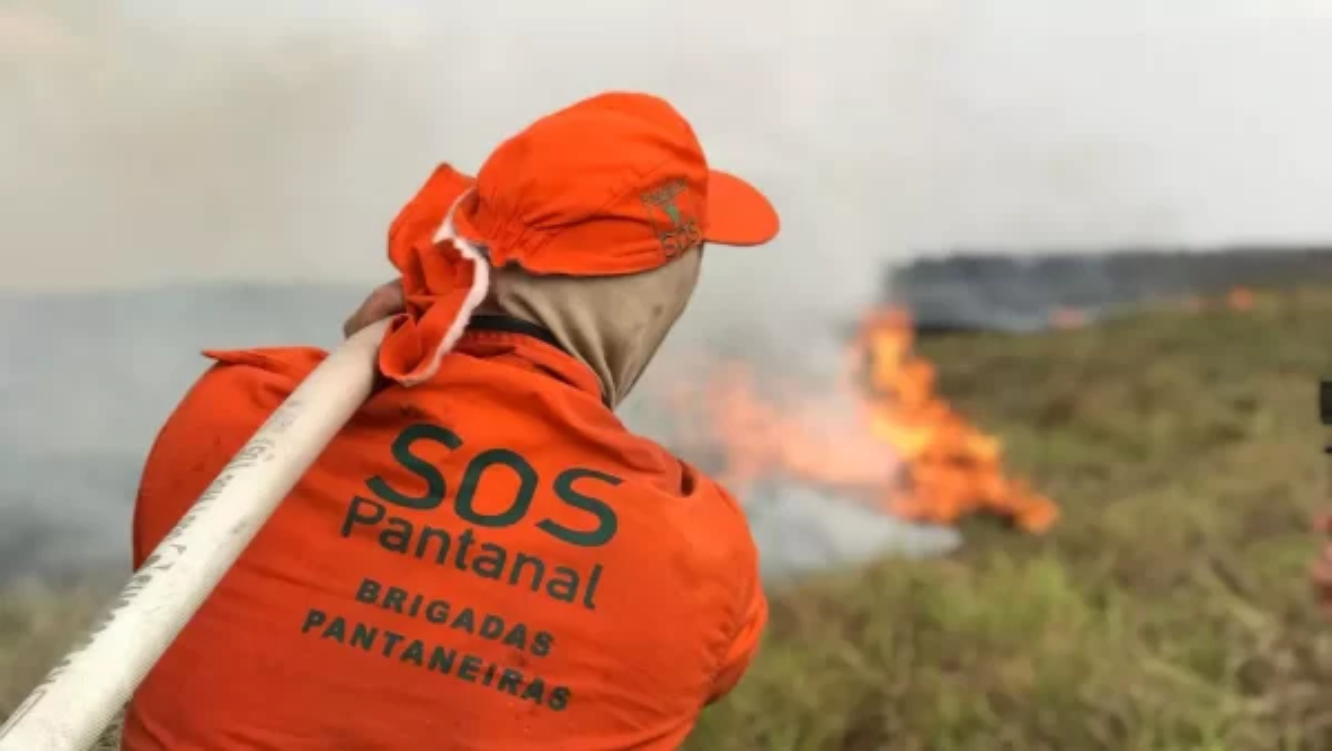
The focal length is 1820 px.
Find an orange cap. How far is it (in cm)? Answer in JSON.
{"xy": [558, 214], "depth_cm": 131.1}
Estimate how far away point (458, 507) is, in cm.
125.5
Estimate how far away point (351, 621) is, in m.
1.25
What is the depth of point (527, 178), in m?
1.32
